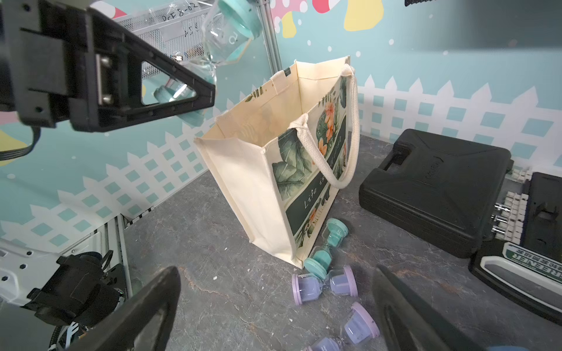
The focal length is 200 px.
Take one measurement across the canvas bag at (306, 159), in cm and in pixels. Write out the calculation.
Actual size ≈ 26.9 cm
Edges: (229, 204), (359, 129)
Size in the image = √((359 − 229)² + (204 − 129)²) = 150 px
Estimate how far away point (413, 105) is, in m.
0.52
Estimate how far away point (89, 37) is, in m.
0.11
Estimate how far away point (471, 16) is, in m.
0.36
